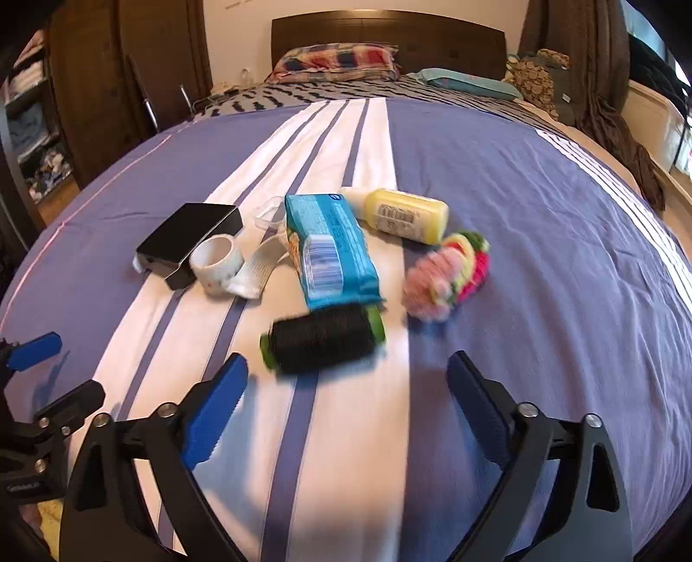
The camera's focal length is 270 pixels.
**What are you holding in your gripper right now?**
Nothing, the gripper's jaws are open and empty.

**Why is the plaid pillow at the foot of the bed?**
It's actually near the headboard.

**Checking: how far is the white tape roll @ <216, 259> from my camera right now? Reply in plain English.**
Its depth is about 16.4cm.

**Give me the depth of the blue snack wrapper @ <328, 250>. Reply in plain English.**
Its depth is about 14.1cm.

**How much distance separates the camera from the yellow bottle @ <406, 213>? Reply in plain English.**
Roughly 16.7cm.

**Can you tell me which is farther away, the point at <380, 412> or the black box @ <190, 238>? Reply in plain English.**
The black box @ <190, 238> is farther.

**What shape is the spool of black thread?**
It is roughly cylindrical.

